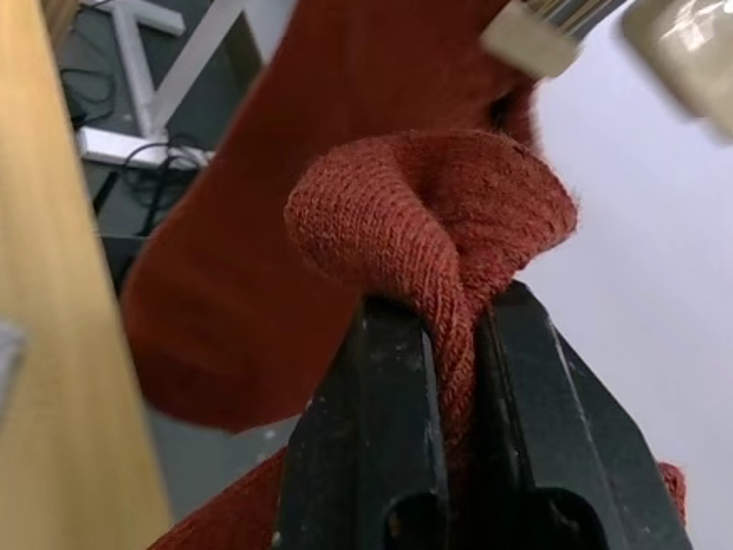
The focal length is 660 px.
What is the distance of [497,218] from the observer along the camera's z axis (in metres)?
0.09

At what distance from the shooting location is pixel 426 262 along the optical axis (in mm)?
76

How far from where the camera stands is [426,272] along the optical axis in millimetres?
75

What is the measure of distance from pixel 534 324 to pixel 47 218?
29.0 cm

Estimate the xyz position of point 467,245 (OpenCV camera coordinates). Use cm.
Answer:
(1.3, -0.4, 8.5)

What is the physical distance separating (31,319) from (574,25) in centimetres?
24.6

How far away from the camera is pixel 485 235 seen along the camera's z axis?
0.283 ft

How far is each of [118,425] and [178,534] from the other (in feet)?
0.66

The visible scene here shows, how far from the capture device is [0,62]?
0.34 meters

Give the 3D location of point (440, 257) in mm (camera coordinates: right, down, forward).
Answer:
(9, -2, 77)

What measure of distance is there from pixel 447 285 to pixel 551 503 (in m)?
0.03

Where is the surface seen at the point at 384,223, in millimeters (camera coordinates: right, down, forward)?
(2, -6, 80)

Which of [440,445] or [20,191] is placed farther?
[20,191]

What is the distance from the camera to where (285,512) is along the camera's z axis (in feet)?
0.20

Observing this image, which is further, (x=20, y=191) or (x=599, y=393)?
(x=20, y=191)

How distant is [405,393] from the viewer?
0.212ft

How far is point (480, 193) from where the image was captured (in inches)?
3.62

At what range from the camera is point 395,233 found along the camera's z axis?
79 millimetres

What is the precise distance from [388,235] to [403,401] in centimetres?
2.3

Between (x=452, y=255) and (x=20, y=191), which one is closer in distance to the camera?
(x=452, y=255)

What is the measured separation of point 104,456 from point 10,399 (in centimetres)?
4.2
